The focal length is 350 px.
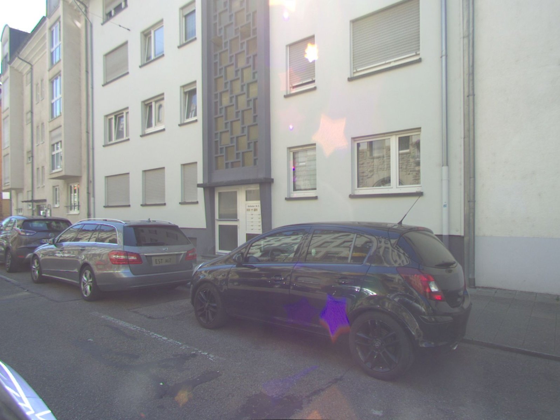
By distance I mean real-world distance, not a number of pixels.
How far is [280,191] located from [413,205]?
378 centimetres

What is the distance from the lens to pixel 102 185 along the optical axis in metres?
16.9

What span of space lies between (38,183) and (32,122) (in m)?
4.16

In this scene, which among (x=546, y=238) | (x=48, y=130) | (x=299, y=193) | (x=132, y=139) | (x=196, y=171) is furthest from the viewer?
(x=48, y=130)

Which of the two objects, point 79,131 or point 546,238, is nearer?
point 546,238

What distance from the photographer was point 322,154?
8.93 meters

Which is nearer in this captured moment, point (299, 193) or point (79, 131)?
point (299, 193)

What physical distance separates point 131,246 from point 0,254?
719 cm

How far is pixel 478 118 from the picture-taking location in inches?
262

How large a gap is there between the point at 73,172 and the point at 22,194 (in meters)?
12.1

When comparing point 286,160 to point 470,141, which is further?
point 286,160

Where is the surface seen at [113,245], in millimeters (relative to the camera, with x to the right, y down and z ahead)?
(-2824, 593, 6047)

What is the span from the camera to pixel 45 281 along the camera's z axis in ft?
27.1

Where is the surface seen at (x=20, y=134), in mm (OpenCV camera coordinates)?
(-19123, -5371, 26418)

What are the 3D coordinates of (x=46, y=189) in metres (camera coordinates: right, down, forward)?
(-14.77, -1.25, 22.69)

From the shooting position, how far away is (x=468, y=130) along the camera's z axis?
675 cm

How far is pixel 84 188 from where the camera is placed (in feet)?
60.1

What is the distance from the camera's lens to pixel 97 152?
17.2m

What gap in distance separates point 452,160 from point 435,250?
433 centimetres

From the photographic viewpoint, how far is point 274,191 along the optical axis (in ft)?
32.6

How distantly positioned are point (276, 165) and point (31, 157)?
2313 cm

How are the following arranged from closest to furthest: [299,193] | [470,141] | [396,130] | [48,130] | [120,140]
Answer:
[470,141], [396,130], [299,193], [120,140], [48,130]

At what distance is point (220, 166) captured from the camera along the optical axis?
11823 millimetres
